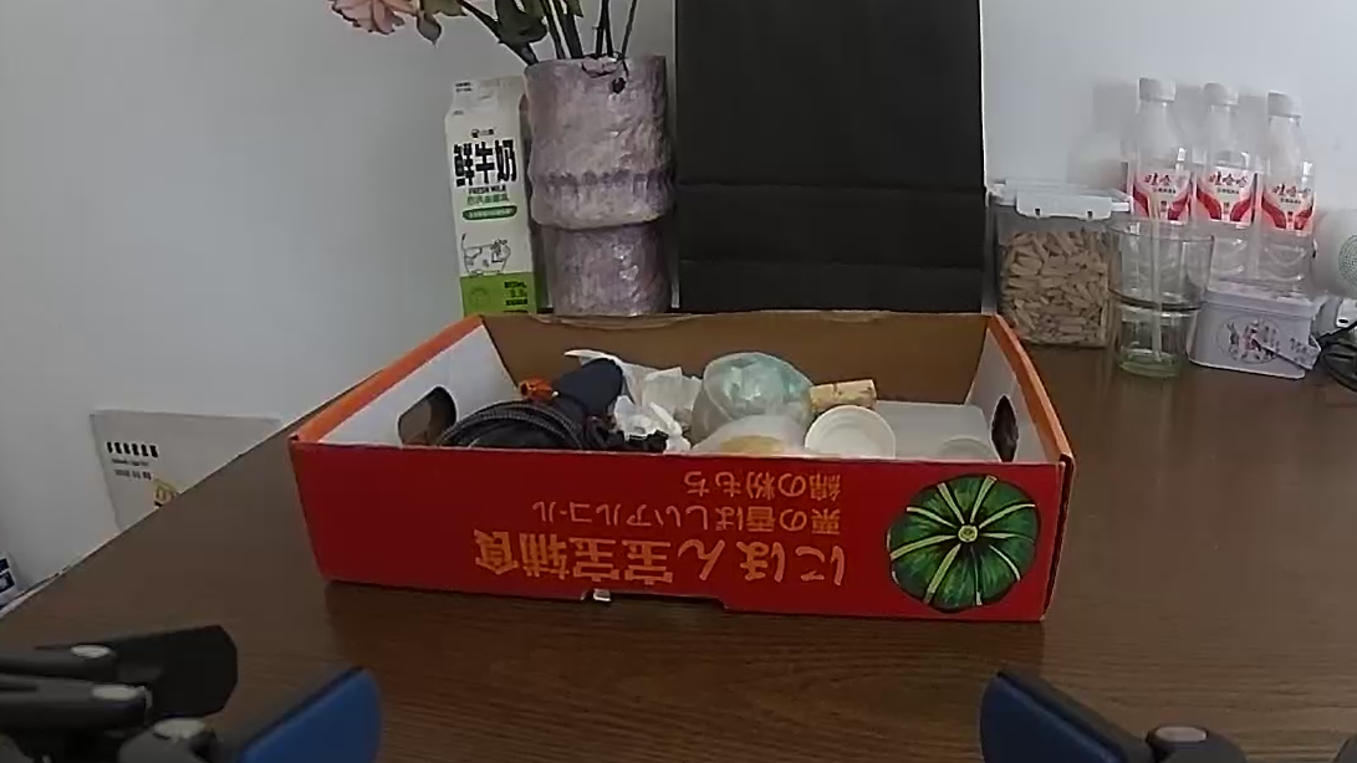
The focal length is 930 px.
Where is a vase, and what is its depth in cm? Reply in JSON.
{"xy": [595, 116], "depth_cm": 74.0}
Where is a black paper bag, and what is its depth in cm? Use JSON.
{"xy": [830, 149], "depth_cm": 70.8}
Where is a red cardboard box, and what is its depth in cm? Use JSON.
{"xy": [740, 531], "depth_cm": 35.6}
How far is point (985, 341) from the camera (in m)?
0.524
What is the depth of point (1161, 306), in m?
0.643
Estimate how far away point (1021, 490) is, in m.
0.330
